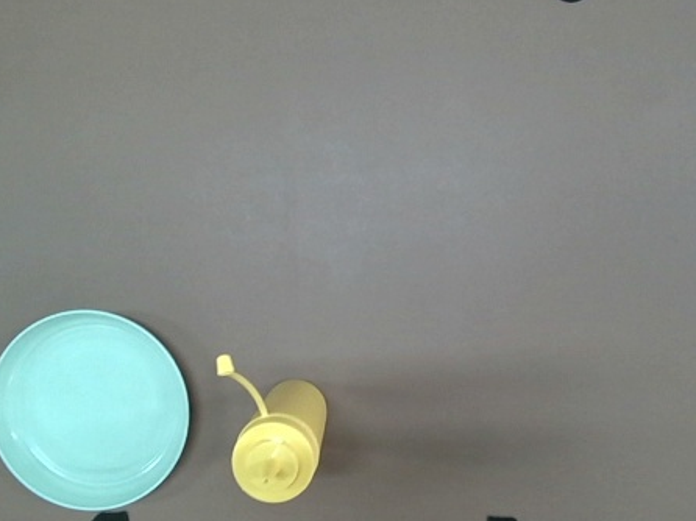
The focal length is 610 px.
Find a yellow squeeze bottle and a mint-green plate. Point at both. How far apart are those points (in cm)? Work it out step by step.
Yellow squeeze bottle: pixel (278, 448), depth ≈ 43.4 cm
Mint-green plate: pixel (88, 393), depth ≈ 60.0 cm
Offset across the image ≈ 21.1 cm
Depth offset = 60.0 - 43.4 = 16.6 cm
Distance = sqrt(offset across the image^2 + depth offset^2) = sqrt(21.1^2 + 16.6^2) = 26.8 cm
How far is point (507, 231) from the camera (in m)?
0.588
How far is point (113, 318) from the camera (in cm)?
58.1
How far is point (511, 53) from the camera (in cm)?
57.6
